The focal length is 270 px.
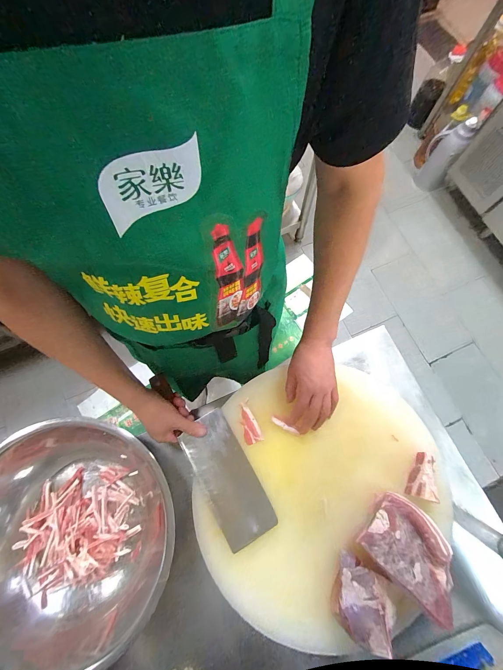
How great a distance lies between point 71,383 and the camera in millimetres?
1615

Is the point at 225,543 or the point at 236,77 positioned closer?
the point at 236,77

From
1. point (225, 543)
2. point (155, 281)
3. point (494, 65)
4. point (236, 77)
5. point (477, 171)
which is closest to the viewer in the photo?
point (236, 77)

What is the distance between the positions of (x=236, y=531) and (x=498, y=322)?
1.82 meters

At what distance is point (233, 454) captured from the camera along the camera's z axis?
0.52 metres

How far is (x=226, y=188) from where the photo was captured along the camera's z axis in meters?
0.23

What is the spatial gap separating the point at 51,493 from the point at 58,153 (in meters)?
0.64

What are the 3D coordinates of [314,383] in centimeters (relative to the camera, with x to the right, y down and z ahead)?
(11.0, 8.6, 48.1)

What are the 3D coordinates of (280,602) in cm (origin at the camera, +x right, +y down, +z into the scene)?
(4.6, 42.2, 43.2)

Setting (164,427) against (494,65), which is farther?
(494,65)

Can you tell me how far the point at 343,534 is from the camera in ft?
1.54

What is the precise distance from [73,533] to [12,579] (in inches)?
4.51

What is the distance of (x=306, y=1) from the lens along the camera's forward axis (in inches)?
6.30

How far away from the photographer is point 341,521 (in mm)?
478

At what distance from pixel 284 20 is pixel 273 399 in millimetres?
476

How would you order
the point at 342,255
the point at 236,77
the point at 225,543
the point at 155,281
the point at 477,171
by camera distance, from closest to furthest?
the point at 236,77
the point at 155,281
the point at 342,255
the point at 225,543
the point at 477,171

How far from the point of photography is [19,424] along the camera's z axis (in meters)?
1.38

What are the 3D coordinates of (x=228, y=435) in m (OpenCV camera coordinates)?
(-0.043, 0.191, 0.522)

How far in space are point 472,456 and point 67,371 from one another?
88.01 inches

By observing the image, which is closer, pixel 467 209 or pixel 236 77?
pixel 236 77

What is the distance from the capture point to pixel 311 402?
1.587 feet

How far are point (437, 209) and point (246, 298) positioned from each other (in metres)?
2.05

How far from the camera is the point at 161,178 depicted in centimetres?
19.8
